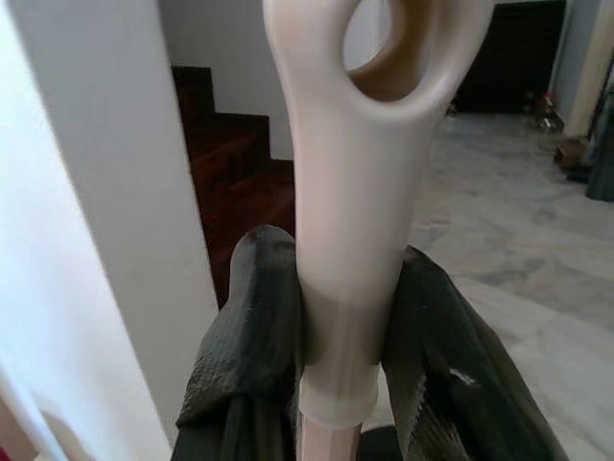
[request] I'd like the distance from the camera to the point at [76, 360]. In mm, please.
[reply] Approx. 495 millimeters
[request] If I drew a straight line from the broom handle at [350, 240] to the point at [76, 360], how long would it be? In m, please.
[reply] Approx. 0.551 meters
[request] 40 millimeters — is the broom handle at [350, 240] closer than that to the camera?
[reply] Nope
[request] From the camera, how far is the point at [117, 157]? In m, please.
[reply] Approx. 0.352 meters
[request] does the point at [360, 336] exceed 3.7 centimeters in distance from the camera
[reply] Yep
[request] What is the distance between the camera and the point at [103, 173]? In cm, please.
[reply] Approx. 34.2 centimeters
